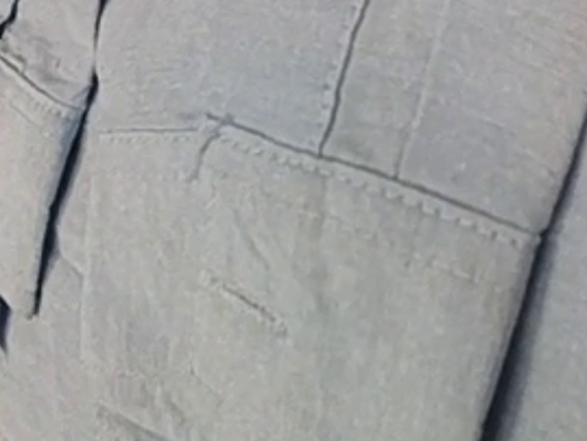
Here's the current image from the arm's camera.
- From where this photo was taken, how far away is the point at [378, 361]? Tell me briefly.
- From the viewpoint of this photo, the point at [378, 361] is 4in away.
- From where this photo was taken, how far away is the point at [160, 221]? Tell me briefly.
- From the viewpoint of this photo, the point at [160, 221] is 5in away.
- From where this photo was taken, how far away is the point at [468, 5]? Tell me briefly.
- From the viewpoint of this photo, the point at [468, 5] is 4in away.
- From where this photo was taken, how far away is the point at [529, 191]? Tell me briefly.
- From the viewpoint of this photo, the point at [529, 191] is 3in away.
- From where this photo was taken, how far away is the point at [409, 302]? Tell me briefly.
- From the viewpoint of this photo, the point at [409, 302] is 4in away.
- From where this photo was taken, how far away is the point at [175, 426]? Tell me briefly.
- From the viewpoint of this photo, the point at [175, 426] is 5in away.
